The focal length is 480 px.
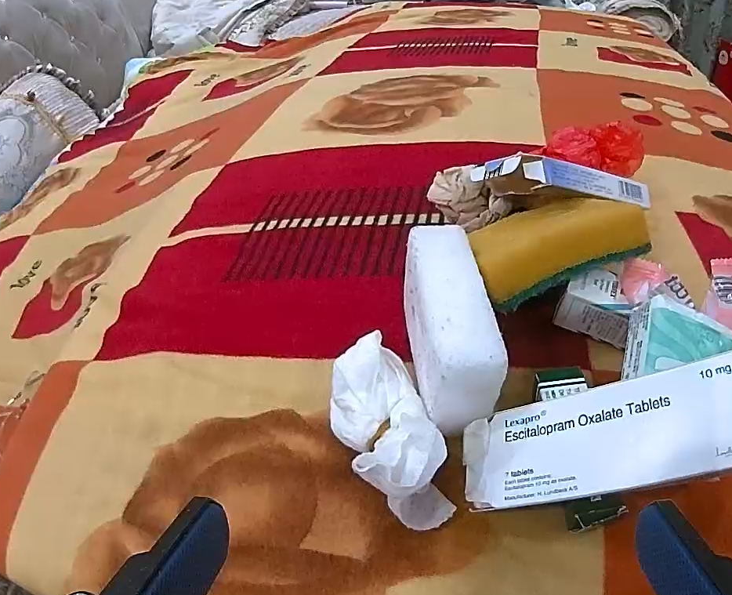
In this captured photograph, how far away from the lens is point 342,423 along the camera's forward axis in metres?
0.213

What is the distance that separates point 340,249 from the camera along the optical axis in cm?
33.4

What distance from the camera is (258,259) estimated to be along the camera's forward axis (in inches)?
13.42

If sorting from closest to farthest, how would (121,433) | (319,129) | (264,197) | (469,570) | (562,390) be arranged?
1. (469,570)
2. (562,390)
3. (121,433)
4. (264,197)
5. (319,129)

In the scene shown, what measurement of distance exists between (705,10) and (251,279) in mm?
2354

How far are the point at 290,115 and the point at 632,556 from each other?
54.4 centimetres

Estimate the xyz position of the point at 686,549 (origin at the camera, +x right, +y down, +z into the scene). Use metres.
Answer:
(0.063, 0.049, 0.071)

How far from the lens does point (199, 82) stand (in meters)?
0.830

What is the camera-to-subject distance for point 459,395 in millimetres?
187

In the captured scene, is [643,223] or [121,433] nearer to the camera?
[643,223]

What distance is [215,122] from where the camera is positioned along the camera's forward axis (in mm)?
639

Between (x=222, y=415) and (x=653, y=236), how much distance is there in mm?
311

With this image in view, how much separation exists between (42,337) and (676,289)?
536 millimetres

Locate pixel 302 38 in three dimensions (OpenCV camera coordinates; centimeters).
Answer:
(-14.6, -54.5, 90.5)

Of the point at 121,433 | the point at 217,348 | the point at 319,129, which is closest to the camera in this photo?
the point at 121,433

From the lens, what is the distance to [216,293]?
1.056 ft

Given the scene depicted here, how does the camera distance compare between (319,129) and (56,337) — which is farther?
(319,129)

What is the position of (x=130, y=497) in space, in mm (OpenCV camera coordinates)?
(-129, 99, 219)

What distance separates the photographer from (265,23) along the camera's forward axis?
144.8 cm

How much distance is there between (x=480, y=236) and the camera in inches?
9.98

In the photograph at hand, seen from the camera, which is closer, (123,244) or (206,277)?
(206,277)

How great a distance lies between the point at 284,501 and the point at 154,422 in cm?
9.8

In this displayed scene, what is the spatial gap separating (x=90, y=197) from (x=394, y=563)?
25.68 inches
